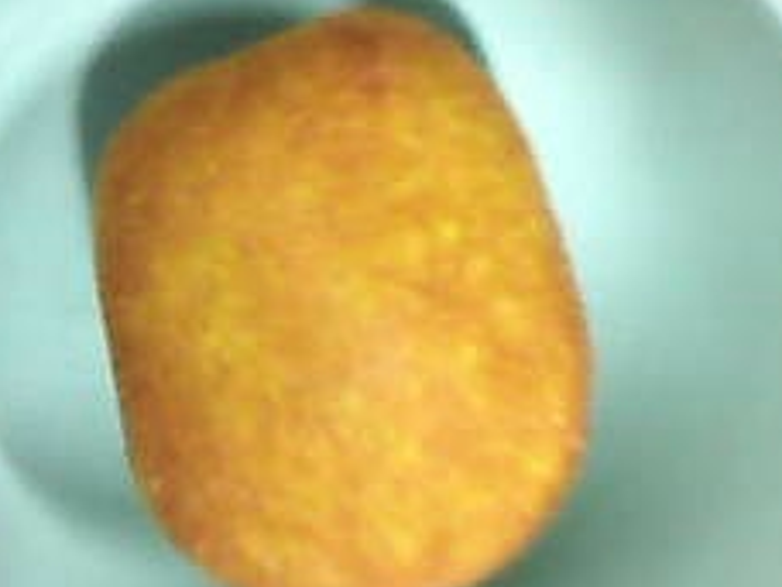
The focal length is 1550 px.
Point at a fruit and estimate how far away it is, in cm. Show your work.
Location: (344, 314)
Edges: (119, 387), (562, 254)
Size in pixels = √((562 - 119)² + (387 - 254)²) = 463 px
Physical size ≈ 5.6 cm
Depth = focal length · physical size / size in pixels = 1550 · 5.6 / 463 = 18.7 cm
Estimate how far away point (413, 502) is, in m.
0.179
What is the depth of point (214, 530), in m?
0.184
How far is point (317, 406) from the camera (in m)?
0.178
